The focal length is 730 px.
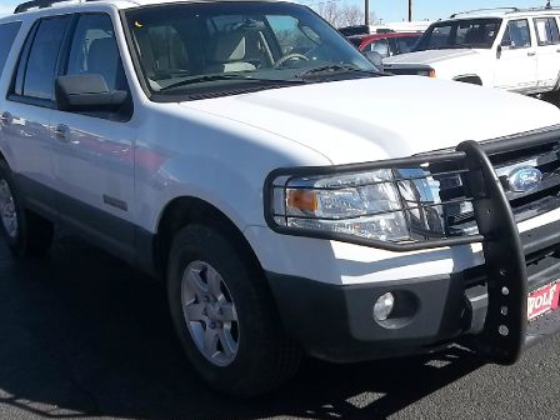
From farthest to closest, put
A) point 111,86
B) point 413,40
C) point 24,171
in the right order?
point 413,40, point 24,171, point 111,86

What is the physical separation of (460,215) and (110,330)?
95.2 inches

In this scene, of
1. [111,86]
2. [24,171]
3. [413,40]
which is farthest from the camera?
[413,40]

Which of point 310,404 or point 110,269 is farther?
point 110,269

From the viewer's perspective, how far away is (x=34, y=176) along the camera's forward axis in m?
5.36

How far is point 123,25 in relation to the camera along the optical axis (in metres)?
4.20

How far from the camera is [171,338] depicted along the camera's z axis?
4340 mm

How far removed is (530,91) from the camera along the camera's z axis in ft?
41.6

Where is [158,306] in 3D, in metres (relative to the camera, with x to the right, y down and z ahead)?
(-0.81, 0.64, 4.88)

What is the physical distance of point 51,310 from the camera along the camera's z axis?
192 inches

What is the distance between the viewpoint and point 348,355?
9.81ft

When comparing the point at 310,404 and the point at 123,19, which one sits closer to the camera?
the point at 310,404

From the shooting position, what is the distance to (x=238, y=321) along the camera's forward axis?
3.25m

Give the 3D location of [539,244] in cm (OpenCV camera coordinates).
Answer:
(108, 14, 309)

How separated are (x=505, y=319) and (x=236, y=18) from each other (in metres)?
2.57

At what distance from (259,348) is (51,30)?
123 inches

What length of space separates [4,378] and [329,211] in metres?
2.13

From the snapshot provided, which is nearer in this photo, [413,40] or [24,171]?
[24,171]

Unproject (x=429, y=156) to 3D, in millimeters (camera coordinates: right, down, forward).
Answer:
(588, -209, 2894)

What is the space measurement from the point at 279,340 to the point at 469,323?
0.81m

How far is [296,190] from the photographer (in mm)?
2911

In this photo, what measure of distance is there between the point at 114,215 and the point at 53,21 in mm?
1827

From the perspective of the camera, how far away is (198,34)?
4.31 m
